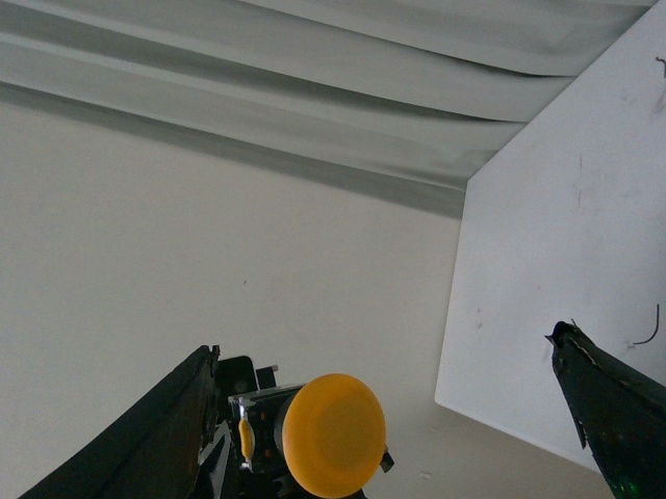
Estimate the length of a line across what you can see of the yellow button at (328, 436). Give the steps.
Real size ≈ 3.3 cm
Endpoints: (282, 436), (385, 436)
Apparent size = 385 − 282 = 103 px
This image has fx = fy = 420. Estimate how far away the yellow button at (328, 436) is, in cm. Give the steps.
Distance from the camera = focal length × real size ÷ apparent size = 420 × 3.3 ÷ 103 = 13.5 cm
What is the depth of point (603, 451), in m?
0.083
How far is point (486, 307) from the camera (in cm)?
68.6
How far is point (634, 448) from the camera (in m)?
0.076
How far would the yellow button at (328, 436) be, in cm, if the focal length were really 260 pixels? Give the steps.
Distance from the camera = focal length × real size ÷ apparent size = 260 × 3.3 ÷ 103 = 8.3 cm
